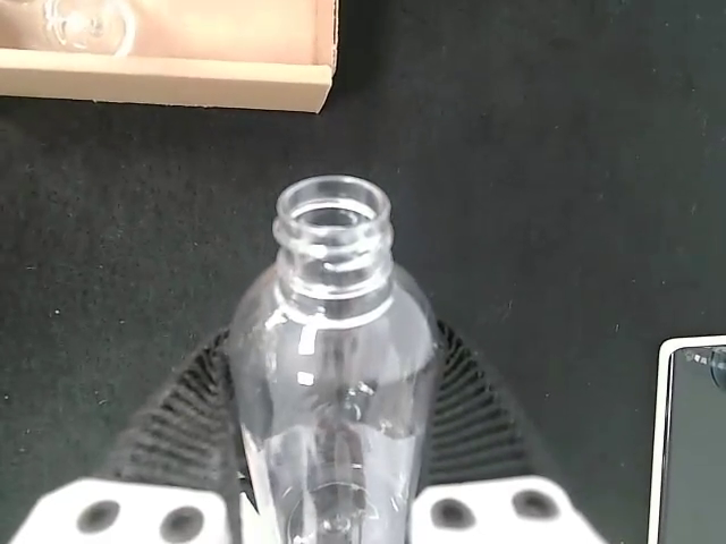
[request] Estimate how far from the lens pixel (583, 145) is.
[reply] 0.271 m.
[request] How far off is pixel (43, 198) from whoever took this picture?
[reply] 0.233 m.
[request] In this picture, how far from the camera is pixel (618, 396)?
[reply] 0.289 m.
[request] At what distance from the camera does pixel (123, 65) appear?
[reply] 0.184 m.
[request] Between pixel (618, 396) and pixel (668, 37), how far is it?
[reply] 0.195 m.
[request] At what distance from the camera does pixel (668, 37) appear?
[reply] 0.273 m.
[request] Please tell me the depth of pixel (465, 314) as seen from the camera.
[reply] 0.270 m.
